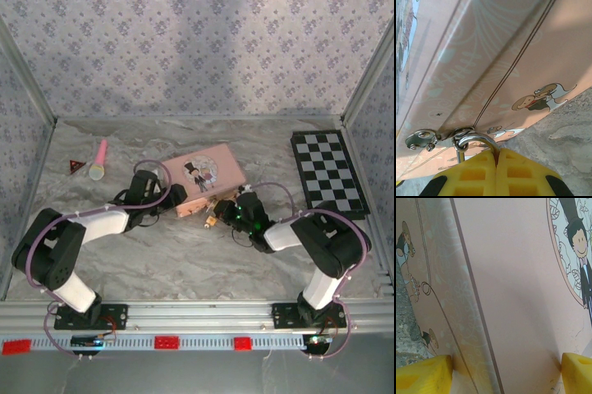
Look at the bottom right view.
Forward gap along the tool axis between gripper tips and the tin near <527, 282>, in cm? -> 0.5 cm.
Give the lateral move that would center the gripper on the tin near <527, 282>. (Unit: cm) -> 1.0 cm to the right.
